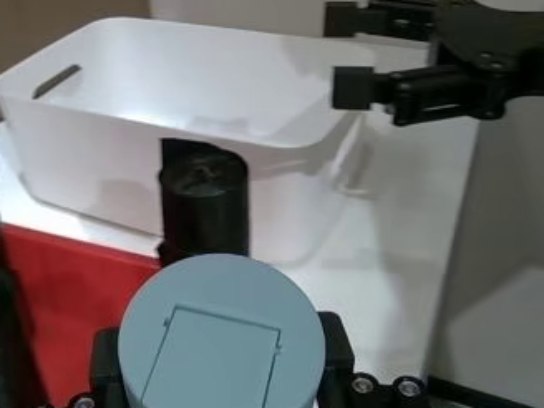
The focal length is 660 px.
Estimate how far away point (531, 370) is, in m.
1.056
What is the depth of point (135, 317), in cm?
16.5
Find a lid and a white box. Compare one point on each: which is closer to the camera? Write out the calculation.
Lid: at (219, 335), depth ≈ 16.1 cm
White box: at (246, 92), depth ≈ 66.4 cm
Depths: 16.1 < 66.4
Answer: lid
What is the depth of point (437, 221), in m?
0.557
